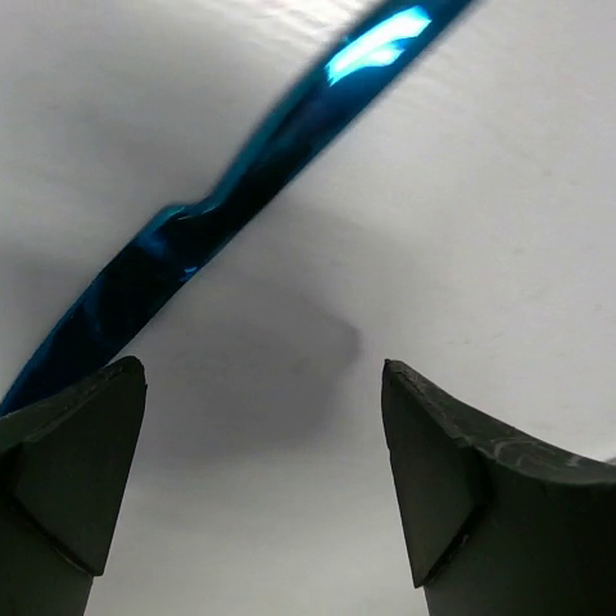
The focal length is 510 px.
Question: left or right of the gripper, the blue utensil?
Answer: Left.

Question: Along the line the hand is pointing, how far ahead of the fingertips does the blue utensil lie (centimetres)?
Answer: 2.4 cm.

